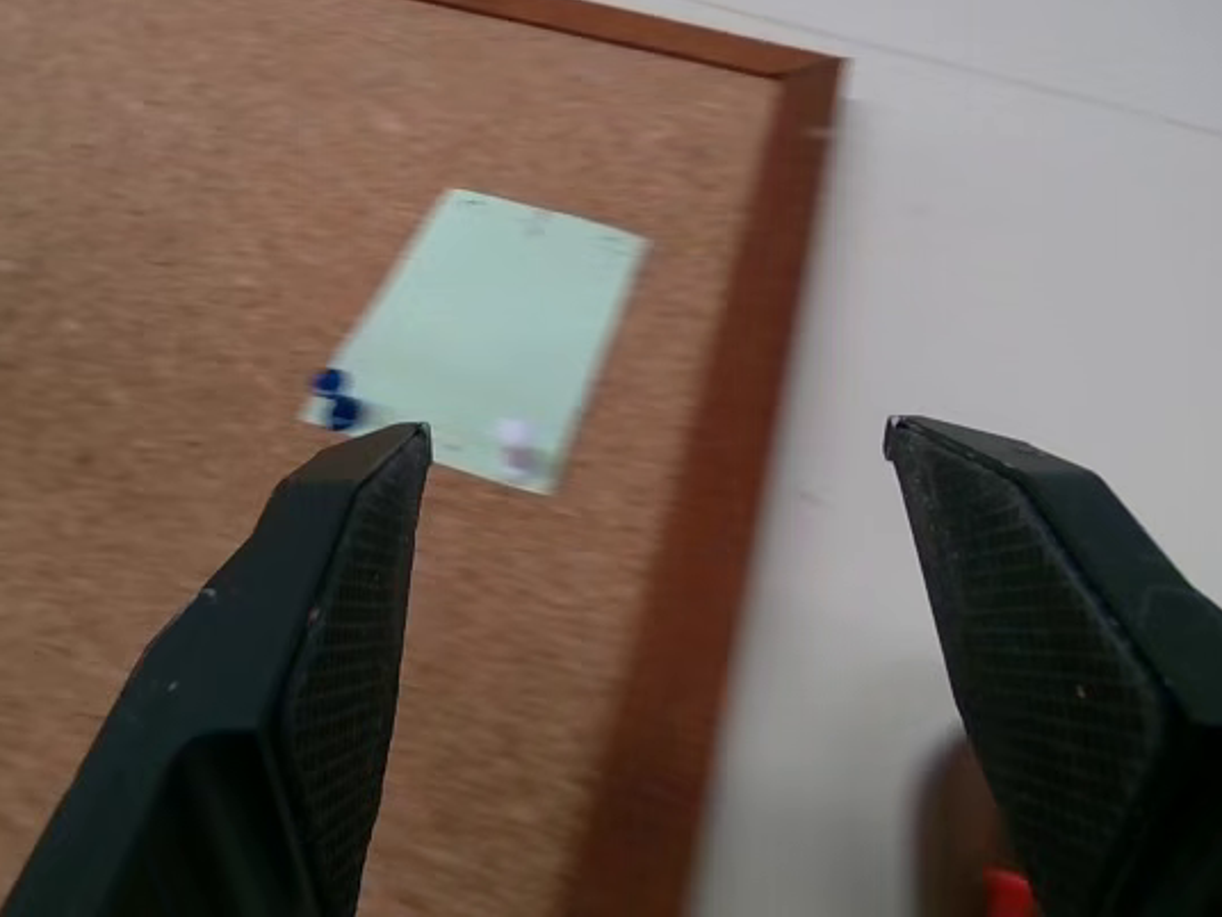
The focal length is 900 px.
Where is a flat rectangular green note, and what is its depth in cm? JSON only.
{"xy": [484, 331], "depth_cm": 19.2}
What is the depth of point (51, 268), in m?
0.194
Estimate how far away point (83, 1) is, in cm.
26.3
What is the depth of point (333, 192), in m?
0.216
